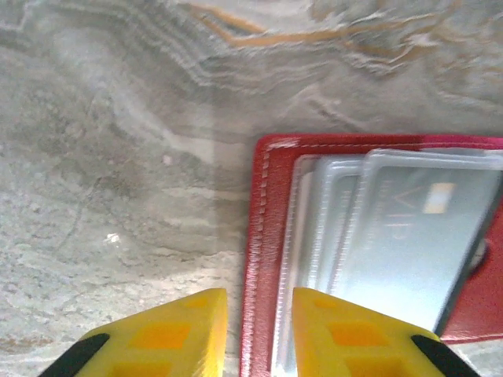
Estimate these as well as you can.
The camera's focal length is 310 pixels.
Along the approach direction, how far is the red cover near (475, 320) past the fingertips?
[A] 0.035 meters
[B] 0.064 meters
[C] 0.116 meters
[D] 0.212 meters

[A]

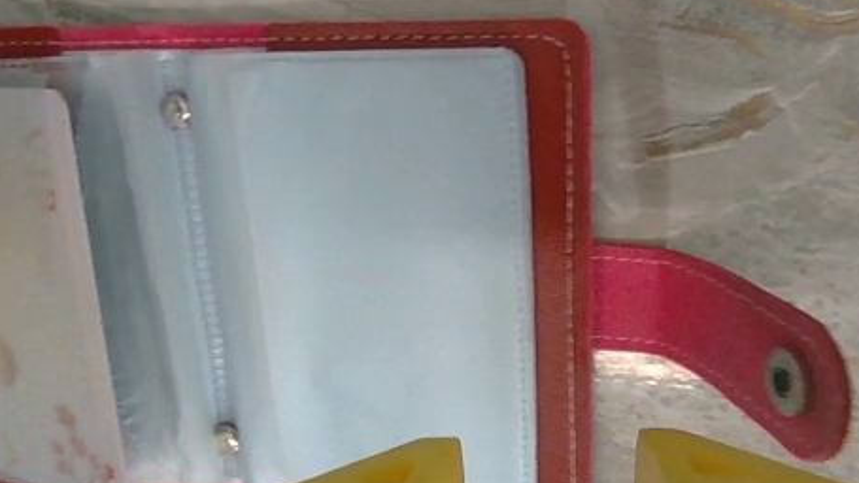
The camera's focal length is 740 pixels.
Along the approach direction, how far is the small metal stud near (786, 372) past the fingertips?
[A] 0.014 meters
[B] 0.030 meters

[B]

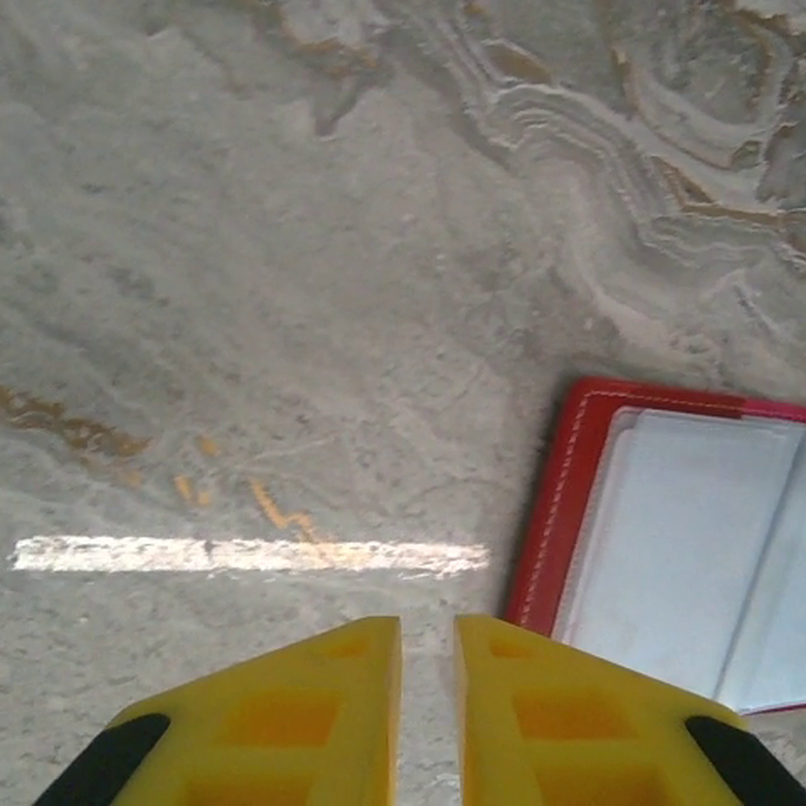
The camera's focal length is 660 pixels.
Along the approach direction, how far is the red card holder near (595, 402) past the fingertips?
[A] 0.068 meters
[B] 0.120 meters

[A]

